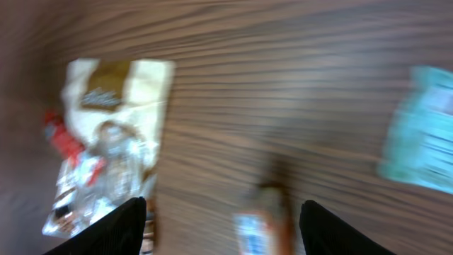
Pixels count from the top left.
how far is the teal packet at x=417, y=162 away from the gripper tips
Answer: Distance is 5.7 in.
